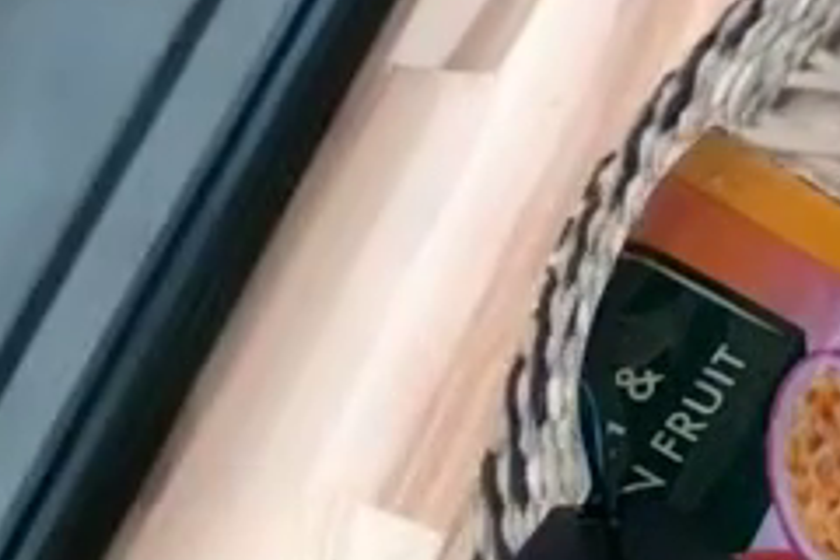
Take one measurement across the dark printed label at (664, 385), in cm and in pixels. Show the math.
Actual size ≈ 1.8 cm
Edges: (588, 348), (761, 434)
Apparent size = √((761 - 588)² + (434 - 348)²) = 193 px
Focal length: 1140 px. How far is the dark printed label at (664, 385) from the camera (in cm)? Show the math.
Distance from the camera = focal length × actual size / apparent size = 1140 × 1.8 / 193 = 10.6 cm
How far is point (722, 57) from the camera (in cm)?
26.3
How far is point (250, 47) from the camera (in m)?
1.78
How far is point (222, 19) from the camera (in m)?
1.84
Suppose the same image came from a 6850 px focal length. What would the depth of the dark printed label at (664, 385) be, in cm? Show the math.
Distance from the camera = focal length × actual size / apparent size = 6850 × 1.8 / 193 = 63.9 cm
